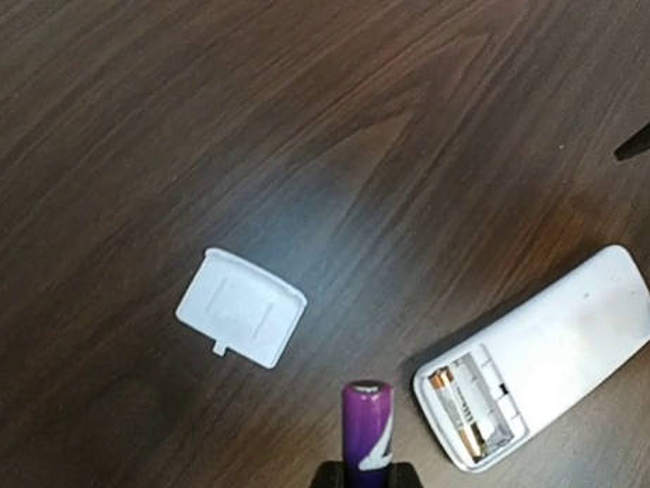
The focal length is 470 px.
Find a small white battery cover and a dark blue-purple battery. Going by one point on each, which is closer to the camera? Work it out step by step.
Small white battery cover: at (247, 309), depth ≈ 19.7 cm
Dark blue-purple battery: at (366, 400), depth ≈ 8.8 cm
Comparison: 8.8 < 19.7
Answer: dark blue-purple battery
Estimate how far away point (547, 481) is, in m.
0.198
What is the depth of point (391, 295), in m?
0.211
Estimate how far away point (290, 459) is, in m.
0.185
